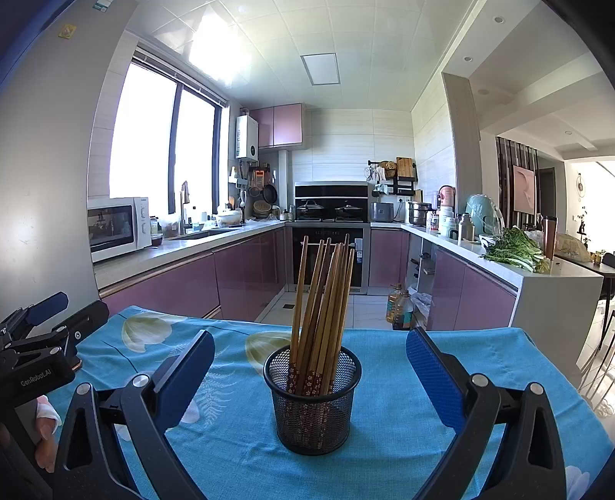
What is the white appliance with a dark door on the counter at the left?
A microwave

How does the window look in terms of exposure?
Overexposed, almost pure white

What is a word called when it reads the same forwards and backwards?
It is called a palindrome.

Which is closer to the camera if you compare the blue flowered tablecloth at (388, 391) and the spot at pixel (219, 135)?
The blue flowered tablecloth at (388, 391)

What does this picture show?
A wide-angle view of a kitchen with purple cabinets, with a black mesh holder of wooden chopsticks on a blue tablecloth in front and gripper jaws at the edges.

